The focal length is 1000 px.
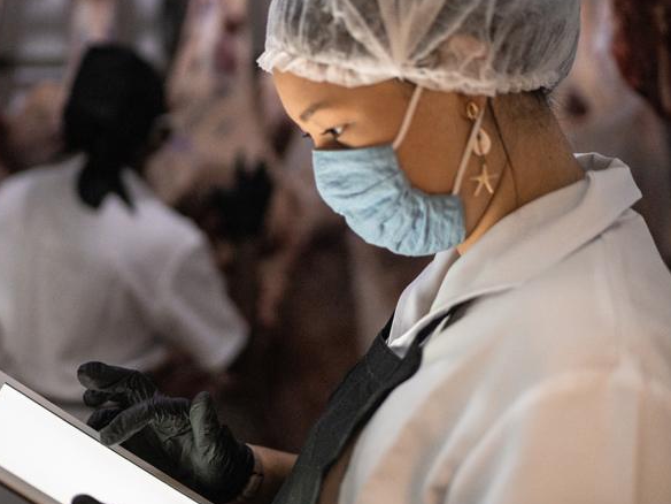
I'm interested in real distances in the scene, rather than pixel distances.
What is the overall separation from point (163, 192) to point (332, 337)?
657 mm

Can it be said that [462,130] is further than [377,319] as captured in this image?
No

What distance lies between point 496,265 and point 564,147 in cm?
17

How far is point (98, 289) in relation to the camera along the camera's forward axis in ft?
8.75

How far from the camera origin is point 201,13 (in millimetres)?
2989

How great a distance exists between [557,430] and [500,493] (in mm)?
76

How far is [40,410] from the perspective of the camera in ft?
3.91

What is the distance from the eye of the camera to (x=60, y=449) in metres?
1.15

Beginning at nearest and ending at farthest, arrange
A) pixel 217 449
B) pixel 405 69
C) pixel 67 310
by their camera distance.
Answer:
pixel 405 69 → pixel 217 449 → pixel 67 310

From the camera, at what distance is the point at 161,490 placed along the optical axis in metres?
1.21

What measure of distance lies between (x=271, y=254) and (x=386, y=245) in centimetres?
176

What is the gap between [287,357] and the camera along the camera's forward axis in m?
2.94

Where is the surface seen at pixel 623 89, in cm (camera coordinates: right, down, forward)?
(73, -41, 254)

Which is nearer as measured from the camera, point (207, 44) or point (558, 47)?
point (558, 47)

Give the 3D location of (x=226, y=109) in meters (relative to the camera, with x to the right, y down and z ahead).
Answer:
(-0.32, -0.42, 2.94)

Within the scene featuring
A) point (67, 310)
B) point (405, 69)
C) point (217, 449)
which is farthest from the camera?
point (67, 310)

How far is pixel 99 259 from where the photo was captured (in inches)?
105

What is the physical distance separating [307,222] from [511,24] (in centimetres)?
186

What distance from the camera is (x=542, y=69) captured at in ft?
3.55

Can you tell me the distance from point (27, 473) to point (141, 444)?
0.30m

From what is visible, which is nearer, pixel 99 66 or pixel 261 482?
pixel 261 482

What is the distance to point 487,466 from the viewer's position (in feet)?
3.04

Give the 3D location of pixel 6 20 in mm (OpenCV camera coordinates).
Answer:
(-1133, -797, 3452)
